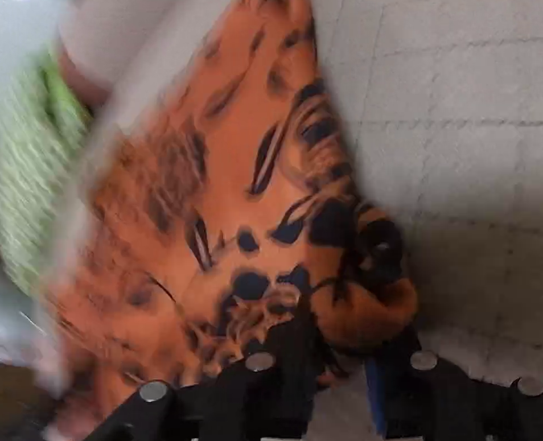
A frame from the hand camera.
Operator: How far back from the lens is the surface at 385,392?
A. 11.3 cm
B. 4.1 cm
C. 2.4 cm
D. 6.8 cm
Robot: D
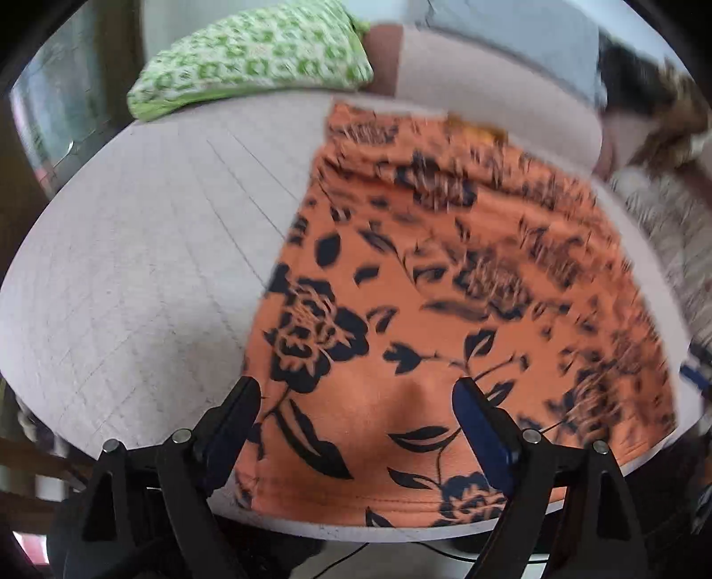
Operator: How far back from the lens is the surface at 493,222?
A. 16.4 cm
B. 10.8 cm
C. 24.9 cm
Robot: C
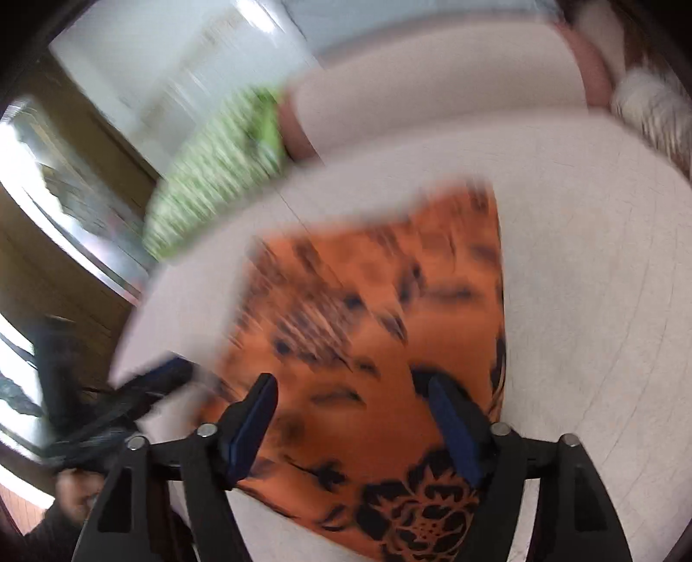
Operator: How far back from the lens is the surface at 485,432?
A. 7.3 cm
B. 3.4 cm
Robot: A
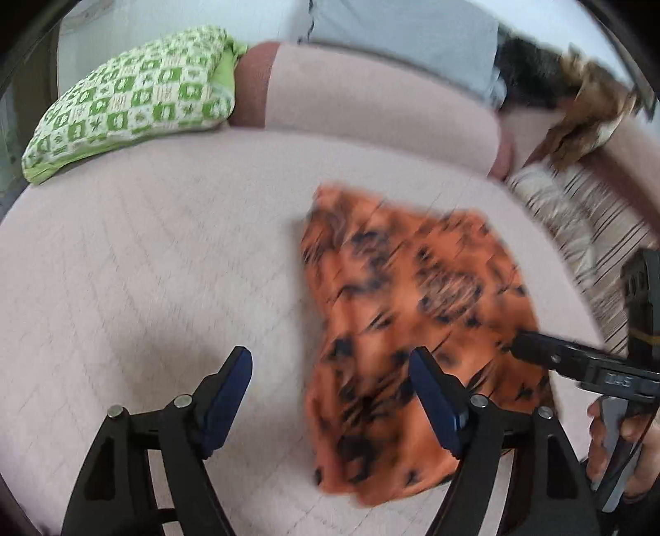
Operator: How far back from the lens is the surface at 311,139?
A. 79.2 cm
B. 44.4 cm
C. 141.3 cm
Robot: B
